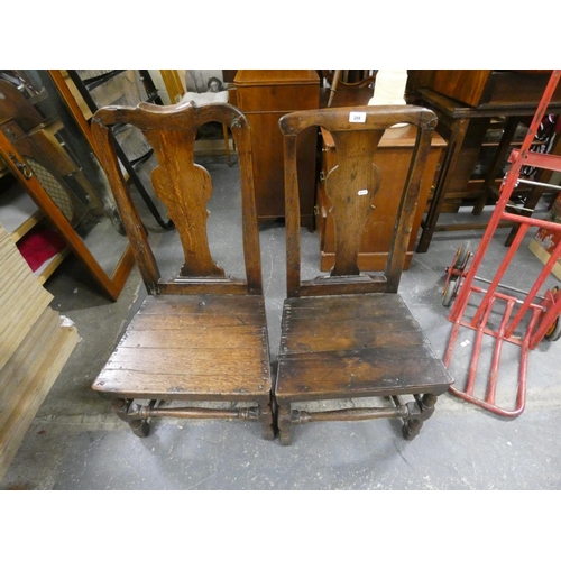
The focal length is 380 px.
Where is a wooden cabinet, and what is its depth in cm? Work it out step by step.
Position in the image: (269, 139)
Endpoints: (273, 71), (283, 215)
Size in pixels = sqrt((283 - 273)^2 + (215 - 71)^2) = 144 px
True size: about 66.7 cm
Depth = focal length * true size / size in pixels = 380 * 66.7 / 144 = 176.0 cm
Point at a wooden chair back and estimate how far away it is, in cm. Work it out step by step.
Position in the image: (182, 194)
Endpoints: (148, 104), (220, 293)
Size in pixels = sqrt((220 - 148)^2 + (293 - 104)^2) = 202 px
True size: about 55.1 cm
Depth = focal length * true size / size in pixels = 380 * 55.1 / 202 = 103.7 cm
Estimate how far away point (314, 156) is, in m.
1.874
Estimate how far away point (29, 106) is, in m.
1.408
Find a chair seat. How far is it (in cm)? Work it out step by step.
Position in the image: (355, 350)
Endpoints: (281, 343), (440, 359)
Size in pixels = sqrt((440 - 281)^2 + (359 - 343)^2) = 160 px
True size: about 44.6 cm
Depth = focal length * true size / size in pixels = 380 * 44.6 / 160 = 105.9 cm
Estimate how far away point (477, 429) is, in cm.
128.5
